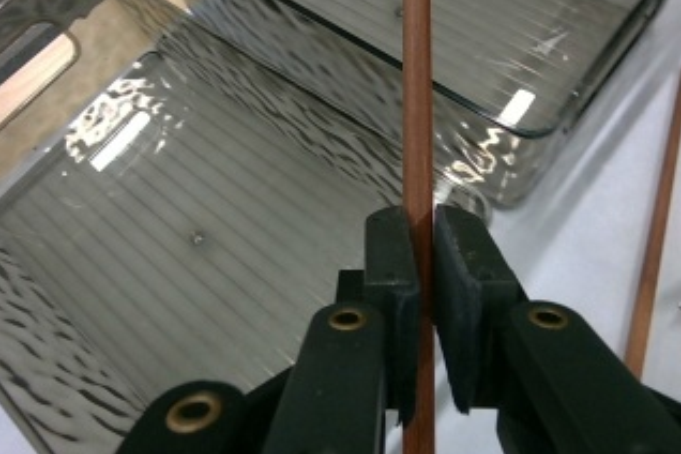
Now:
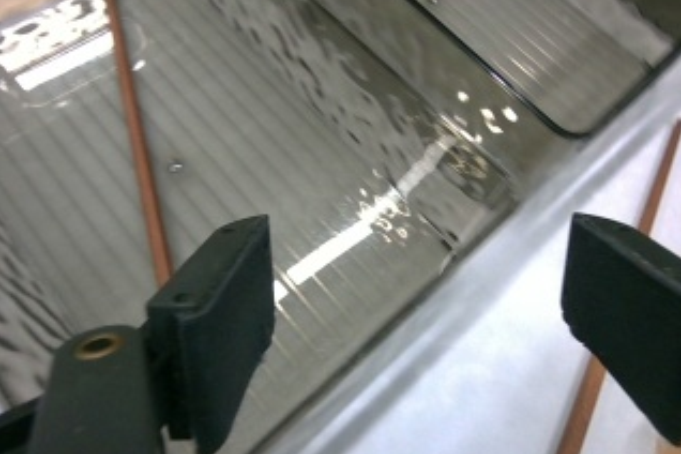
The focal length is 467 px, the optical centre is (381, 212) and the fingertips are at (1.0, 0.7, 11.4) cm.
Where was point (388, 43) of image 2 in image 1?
[340, 87]
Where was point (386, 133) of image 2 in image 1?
[368, 166]
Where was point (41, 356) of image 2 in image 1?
[109, 440]
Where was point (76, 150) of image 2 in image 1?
[114, 244]
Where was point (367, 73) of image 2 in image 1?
[330, 119]
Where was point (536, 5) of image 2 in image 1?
out of view
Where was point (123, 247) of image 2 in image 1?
[167, 321]
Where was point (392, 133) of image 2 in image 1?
[372, 165]
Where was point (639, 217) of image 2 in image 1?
[657, 180]
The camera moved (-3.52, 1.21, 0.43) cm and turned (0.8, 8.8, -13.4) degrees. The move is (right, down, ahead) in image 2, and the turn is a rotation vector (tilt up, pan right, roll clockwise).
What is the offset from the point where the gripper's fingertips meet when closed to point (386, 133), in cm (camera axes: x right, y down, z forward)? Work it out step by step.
In image 1: (368, 166)
Lens distortion: small
With the camera's turn undone = (368, 166) rotated by (-0.8, -8.8, 13.4) degrees = (307, 162)
Parallax in x = 307 - 386 = -79 px
Pixels from centre = 307 - 381 = -74 px
Depth = (focal length * move right - pixels from centre * move ahead) / parallax = (467 * (-3.52) - (-74) * 0.43) / (-79) = (-1643.84 - (-31.82)) / (-79) = -1612.02 / (-79) = 20.4 cm
Right of the camera = (x - centre x) * depth / focal length = (386 - 381) * 20.4 / 467 = 0.2 cm
Down from the camera = (y - centre y) * depth / focal length = (133 - 212) * 20.4 / 467 = -3.5 cm
Offset = (right, down, depth) - fingertips = (0.2, -3.5, 20.4) - (1.0, 0.7, 11.4) = (-0.8, -4.2, 9.0) cm
Is that point where the fingertips would close? no
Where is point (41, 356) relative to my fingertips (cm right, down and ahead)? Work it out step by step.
In image 1: (109, 440)
Lens distortion: small
With the camera's turn undone = (109, 440) rotated by (-0.8, -8.8, 13.4) degrees = (-54, 389)
Parallax in x = -54 - 41 = -95 px
Pixels from centre = -54 - 381 = -435 px
Depth = (focal length * move right - pixels from centre * move ahead) / parallax = (467 * (-3.52) - (-435) * 0.43) / (-95) = (-1643.84 - (-187.05)) / (-95) = -1456.79 / (-95) = 15.3 cm
Right of the camera ≈ -11.3 cm
Down from the camera ≈ 4.8 cm
Offset = (right, down, depth) - fingertips = (-11.3, 4.8, 15.3) - (1.0, 0.7, 11.4) = (-12.3, 4.1, 3.9) cm
Is that point where the fingertips would close? no
